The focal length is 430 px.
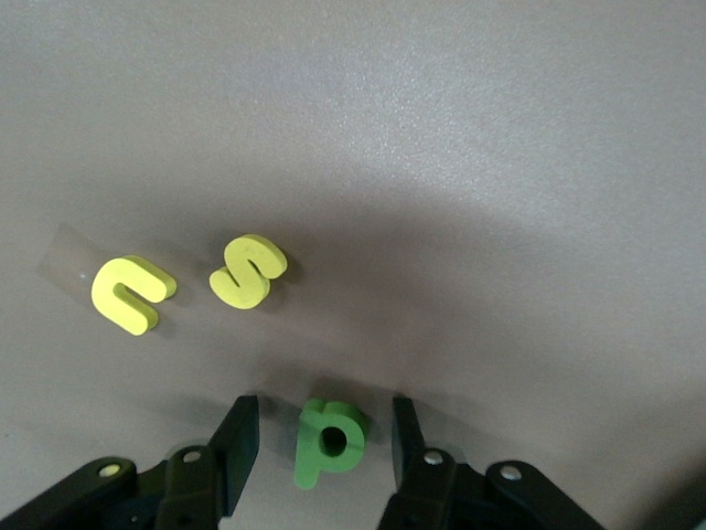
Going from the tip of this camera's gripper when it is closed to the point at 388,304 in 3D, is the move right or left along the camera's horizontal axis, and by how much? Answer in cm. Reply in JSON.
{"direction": "right", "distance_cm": 2.2}

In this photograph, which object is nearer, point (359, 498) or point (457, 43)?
point (457, 43)

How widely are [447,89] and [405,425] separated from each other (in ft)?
0.350

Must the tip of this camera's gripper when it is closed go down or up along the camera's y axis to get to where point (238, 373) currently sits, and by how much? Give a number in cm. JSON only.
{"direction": "up", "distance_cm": 2.0}

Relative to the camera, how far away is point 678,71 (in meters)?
0.129

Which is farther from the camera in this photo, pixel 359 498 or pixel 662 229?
pixel 359 498

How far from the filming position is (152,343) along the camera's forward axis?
159mm

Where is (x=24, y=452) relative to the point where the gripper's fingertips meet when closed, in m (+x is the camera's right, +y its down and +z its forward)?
(-0.123, 0.015, 0.008)

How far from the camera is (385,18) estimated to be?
132 millimetres

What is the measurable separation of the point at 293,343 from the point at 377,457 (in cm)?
5.4

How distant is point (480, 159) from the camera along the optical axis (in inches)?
5.42

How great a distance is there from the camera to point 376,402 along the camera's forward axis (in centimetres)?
15.6

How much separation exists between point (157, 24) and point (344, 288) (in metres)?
0.107

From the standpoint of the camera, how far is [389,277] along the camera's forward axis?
0.482 feet

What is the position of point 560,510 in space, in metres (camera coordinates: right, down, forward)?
(0.045, 0.054, 0.094)

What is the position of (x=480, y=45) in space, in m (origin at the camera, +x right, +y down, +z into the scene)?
(0.039, -0.069, 0.132)

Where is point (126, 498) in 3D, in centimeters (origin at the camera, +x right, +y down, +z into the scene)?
(-5.7, 5.7, 10.4)

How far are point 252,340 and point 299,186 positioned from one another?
0.058 metres

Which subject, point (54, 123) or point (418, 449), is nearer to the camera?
point (418, 449)

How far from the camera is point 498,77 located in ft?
0.436

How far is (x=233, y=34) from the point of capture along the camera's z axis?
137 mm

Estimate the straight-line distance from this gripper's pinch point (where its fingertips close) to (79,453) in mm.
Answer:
101

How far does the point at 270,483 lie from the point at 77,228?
0.392 feet

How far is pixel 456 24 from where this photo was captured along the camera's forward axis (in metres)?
0.131

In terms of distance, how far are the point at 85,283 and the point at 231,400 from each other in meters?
0.069
